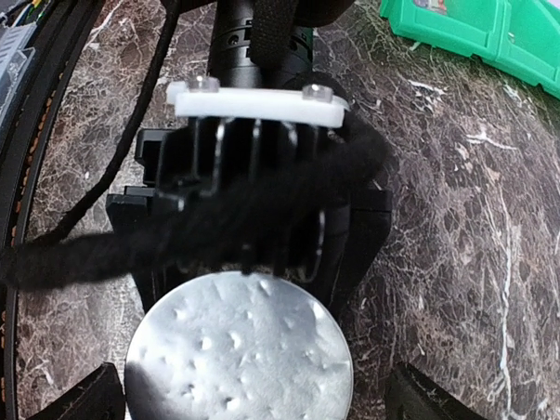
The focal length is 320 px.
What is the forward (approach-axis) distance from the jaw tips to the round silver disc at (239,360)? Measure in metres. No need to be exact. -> 0.01
